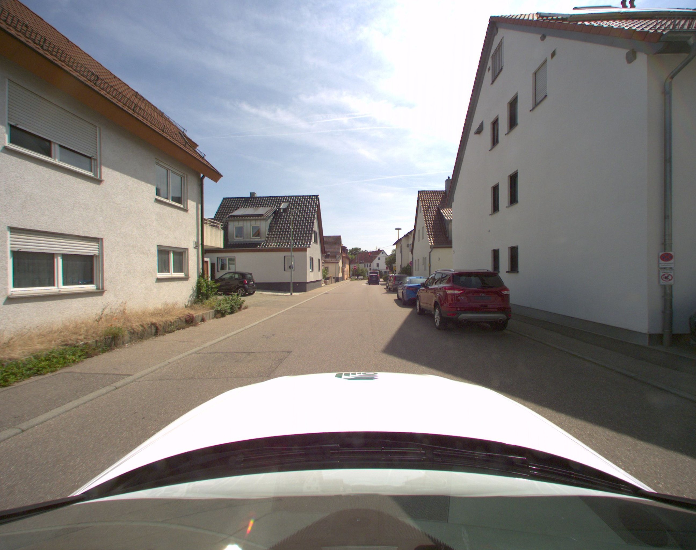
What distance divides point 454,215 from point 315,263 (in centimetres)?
1481

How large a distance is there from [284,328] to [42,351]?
4.59 m

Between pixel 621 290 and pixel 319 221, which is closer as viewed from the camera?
pixel 621 290

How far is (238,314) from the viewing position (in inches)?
396

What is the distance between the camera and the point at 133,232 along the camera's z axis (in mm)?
7324

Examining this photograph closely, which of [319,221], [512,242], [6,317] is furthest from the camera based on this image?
[319,221]

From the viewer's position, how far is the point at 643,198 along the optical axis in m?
5.29

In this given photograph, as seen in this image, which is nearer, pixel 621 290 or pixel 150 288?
pixel 621 290

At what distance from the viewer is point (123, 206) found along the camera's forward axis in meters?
7.03

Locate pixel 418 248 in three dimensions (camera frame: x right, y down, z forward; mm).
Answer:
(6794, -2614, 27013)

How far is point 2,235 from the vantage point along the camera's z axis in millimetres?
4679

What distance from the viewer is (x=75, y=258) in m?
6.07

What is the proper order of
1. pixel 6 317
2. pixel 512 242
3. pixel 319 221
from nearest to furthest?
pixel 6 317
pixel 512 242
pixel 319 221

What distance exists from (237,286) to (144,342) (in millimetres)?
11157

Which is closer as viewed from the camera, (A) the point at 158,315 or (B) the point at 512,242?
(A) the point at 158,315

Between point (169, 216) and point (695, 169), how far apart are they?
13.4m

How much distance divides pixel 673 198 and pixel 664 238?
2.84 ft

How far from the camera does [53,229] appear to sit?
5.45m

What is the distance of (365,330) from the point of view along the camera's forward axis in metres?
7.15

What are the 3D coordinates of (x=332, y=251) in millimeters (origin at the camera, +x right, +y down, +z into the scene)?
(-4174, -4464, 53055)

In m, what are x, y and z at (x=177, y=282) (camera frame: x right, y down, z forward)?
(-6.07, 0.32, 9.02)

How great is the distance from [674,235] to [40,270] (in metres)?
13.1

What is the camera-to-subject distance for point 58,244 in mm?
5569
